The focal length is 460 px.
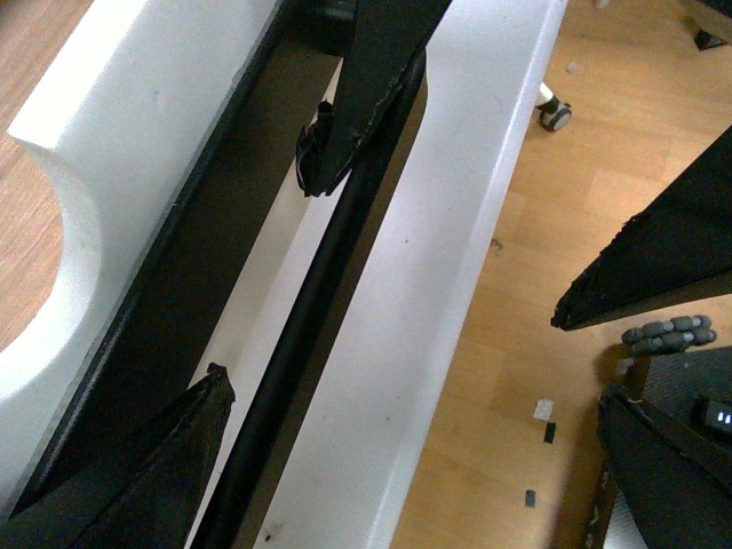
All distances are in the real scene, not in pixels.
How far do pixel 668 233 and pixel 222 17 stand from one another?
10.4 centimetres

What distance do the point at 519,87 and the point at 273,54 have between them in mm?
252

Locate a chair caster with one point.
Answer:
(556, 111)

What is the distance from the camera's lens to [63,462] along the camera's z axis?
0.078m

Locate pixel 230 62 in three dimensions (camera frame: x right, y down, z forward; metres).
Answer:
(-0.027, -0.044, 0.090)

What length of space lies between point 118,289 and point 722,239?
118 mm

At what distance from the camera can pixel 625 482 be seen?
8.8cm

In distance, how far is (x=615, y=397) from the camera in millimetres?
92

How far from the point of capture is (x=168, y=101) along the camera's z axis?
0.078 m

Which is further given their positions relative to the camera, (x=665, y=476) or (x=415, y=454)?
(x=415, y=454)

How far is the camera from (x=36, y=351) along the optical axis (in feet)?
0.246

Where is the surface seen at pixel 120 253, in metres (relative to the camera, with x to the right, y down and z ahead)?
(-0.043, -0.005, 0.080)

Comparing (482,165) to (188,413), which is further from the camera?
(482,165)

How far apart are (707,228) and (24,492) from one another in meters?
0.138

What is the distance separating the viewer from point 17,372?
73 millimetres

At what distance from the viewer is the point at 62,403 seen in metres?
0.079

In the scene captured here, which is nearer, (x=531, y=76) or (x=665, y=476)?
(x=665, y=476)

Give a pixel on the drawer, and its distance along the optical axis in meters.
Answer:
[149,125], 0.076 meters

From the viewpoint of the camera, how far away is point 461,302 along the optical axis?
0.267 metres
